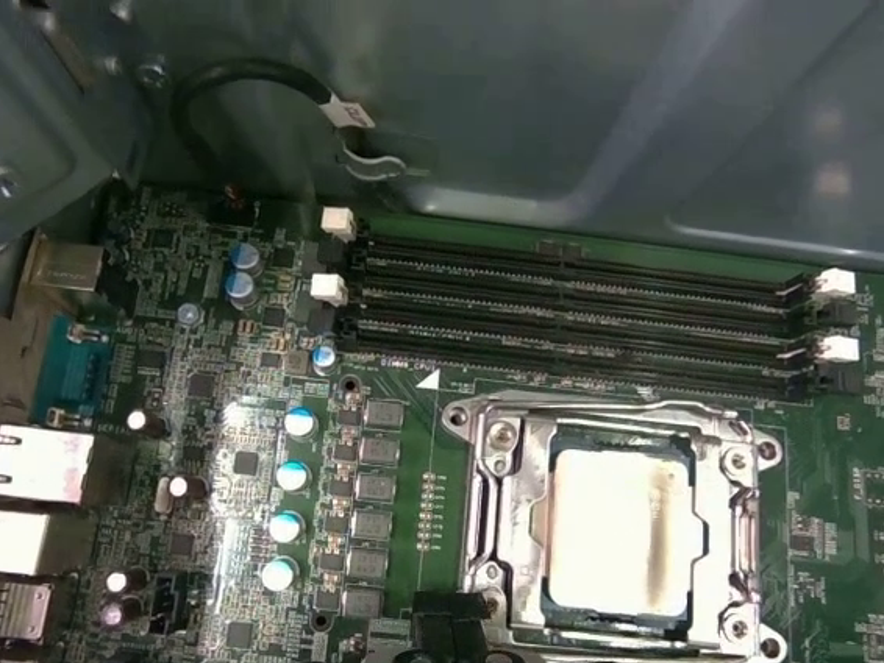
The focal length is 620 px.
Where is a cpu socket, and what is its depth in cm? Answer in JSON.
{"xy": [611, 529], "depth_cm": 17.3}
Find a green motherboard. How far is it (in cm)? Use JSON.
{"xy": [222, 375], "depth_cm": 18.4}
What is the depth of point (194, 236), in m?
0.193
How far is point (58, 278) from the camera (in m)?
0.161
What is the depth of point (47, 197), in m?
0.134
